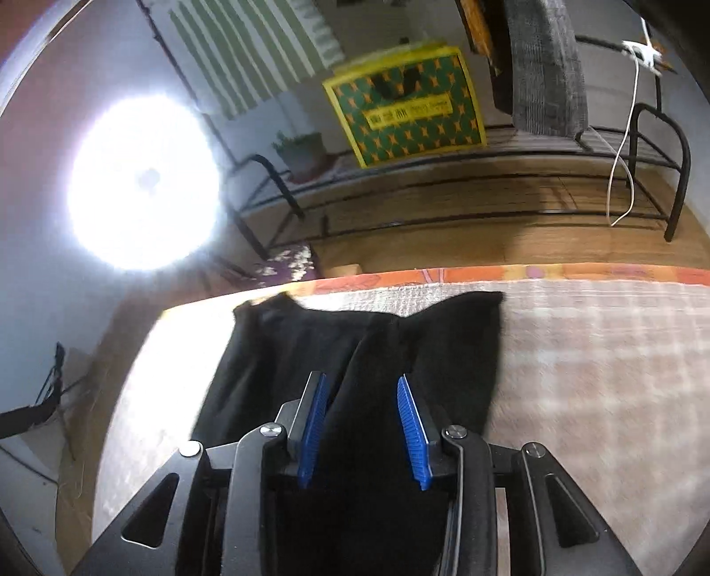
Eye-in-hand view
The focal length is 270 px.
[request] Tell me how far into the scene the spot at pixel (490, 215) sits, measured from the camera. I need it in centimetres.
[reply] I'd say 71 centimetres.
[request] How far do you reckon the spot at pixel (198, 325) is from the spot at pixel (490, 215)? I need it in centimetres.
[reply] Estimated: 79 centimetres.
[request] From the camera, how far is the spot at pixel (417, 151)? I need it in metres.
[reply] I'd estimate 0.59 metres.
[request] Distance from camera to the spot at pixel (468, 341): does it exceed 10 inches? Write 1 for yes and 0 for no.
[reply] 0
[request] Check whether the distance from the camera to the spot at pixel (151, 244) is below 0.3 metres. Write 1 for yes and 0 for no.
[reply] 0
